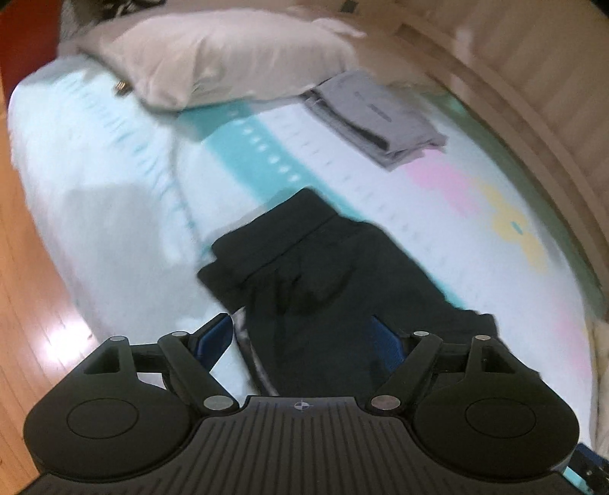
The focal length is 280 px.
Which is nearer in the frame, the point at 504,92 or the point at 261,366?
the point at 261,366

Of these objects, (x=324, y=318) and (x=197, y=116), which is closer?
(x=324, y=318)

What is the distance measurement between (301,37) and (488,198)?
53.0cm

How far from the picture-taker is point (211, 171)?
0.268 metres

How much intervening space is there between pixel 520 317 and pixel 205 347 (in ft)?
1.644

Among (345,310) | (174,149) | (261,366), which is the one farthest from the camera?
(174,149)

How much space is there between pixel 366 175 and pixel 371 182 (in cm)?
1.2

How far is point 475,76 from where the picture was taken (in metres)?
0.838

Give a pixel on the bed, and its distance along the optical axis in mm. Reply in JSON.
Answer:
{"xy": [107, 160], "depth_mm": 220}

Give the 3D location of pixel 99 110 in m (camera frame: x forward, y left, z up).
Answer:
(0.241, 0.258, 0.184)

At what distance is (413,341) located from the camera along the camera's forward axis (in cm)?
10.0

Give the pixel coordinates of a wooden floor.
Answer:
[34,305]

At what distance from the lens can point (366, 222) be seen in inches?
10.30

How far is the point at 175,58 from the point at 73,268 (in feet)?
0.778

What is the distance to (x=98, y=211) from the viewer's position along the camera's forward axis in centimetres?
19.7

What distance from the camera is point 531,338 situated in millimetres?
374

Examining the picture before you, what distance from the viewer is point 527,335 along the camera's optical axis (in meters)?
0.373

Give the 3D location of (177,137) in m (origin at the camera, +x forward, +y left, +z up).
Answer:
(0.266, 0.144, 0.133)

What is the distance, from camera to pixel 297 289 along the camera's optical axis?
0.677 feet
